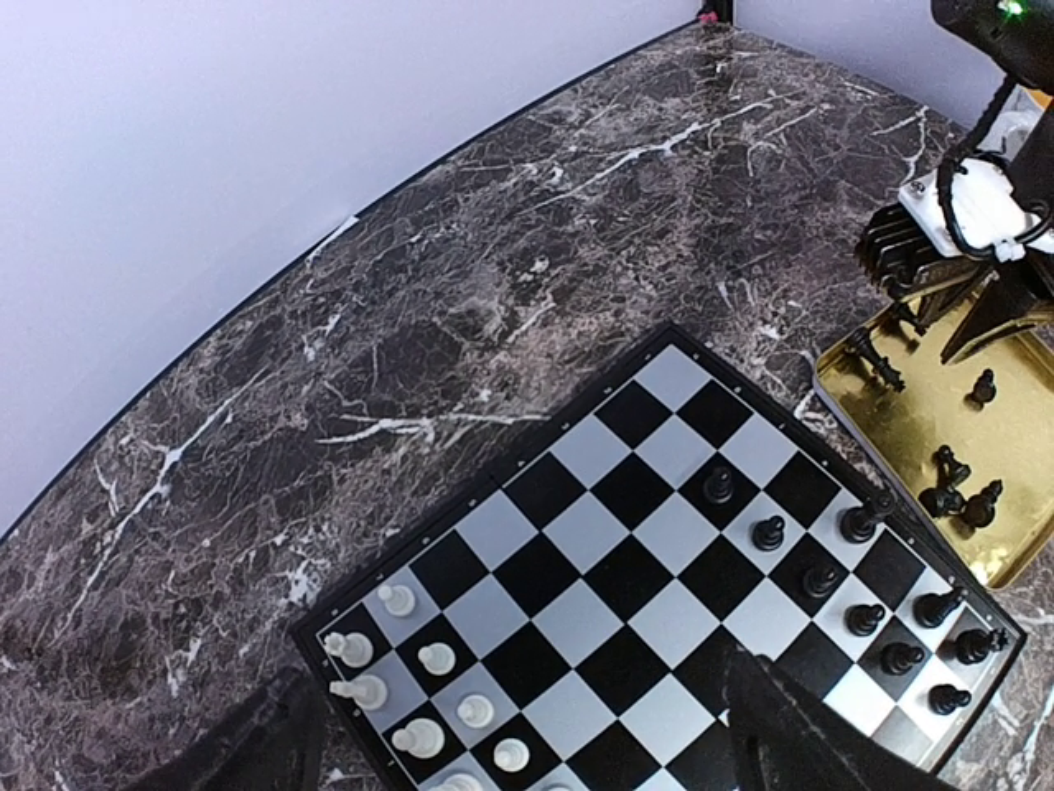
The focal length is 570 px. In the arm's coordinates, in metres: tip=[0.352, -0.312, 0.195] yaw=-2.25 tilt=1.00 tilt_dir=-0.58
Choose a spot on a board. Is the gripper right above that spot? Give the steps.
Board: pixel (590, 592)
Where the gripper would land: (585, 711)
Gap right in the image ≈ 0.005 m
Gap up in the image ≈ 0.057 m
Image right, in the arm's axes = (cos(yaw), sin(yaw)) = (cos(-2.25), sin(-2.25)) = (-0.628, -0.778)
Image up, in the arm's axes = (-sin(yaw), cos(yaw)) = (0.778, -0.628)
Move = gap right × image right + gap up × image up = 0.005 × (-0.628, -0.778) + 0.057 × (0.778, -0.628) = (0.041, -0.040) m
New position = tip + move = (0.352, -0.312) + (0.041, -0.040) = (0.393, -0.352) m
Length of the move = √(0.041² + (-0.040)²) = 0.057 m
Lined up (within 0.02 m)? 0.057 ≥ 0.02, so no
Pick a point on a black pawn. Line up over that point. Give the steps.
Black pawn: pixel (931, 608)
Where the gripper would land: (585, 711)
Gap right in the image ≈ 0.173 m
Gap up in the image ≈ 0.020 m
Image right, in the arm's axes = (cos(yaw), sin(yaw)) = (cos(-2.25), sin(-2.25)) = (-0.628, -0.778)
Image up, in the arm's axes = (-sin(yaw), cos(yaw)) = (0.778, -0.628)
Move = gap right × image right + gap up × image up = 0.173 × (-0.628, -0.778) + 0.020 × (0.778, -0.628) = (-0.093, -0.147) m
New position = tip + move = (0.352, -0.312) + (-0.093, -0.147) = (0.259, -0.459) m
Length of the move = √((-0.093)² + (-0.147)²) = 0.174 m
Lined up to begin with (within 0.02 m)? 0.174 ≥ 0.02, so no
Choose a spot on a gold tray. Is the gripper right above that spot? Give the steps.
Gold tray: pixel (1005, 440)
Where the gripper would land: (585, 711)
Gap right in the image ≈ 0.273 m
Gap up in the image ≈ 0.107 m
Image right, in the arm's axes = (cos(yaw), sin(yaw)) = (cos(-2.25), sin(-2.25)) = (-0.628, -0.778)
Image up, in the arm's axes = (-sin(yaw), cos(yaw)) = (0.778, -0.628)
Move = gap right × image right + gap up × image up = 0.273 × (-0.628, -0.778) + 0.107 × (0.778, -0.628) = (-0.088, -0.280) m
New position = tip + move = (0.352, -0.312) + (-0.088, -0.280) = (0.264, -0.592) m
Length of the move = √((-0.088)² + (-0.280)²) = 0.294 m
Lined up (within 0.02 m)? 0.294 ≥ 0.02, so no
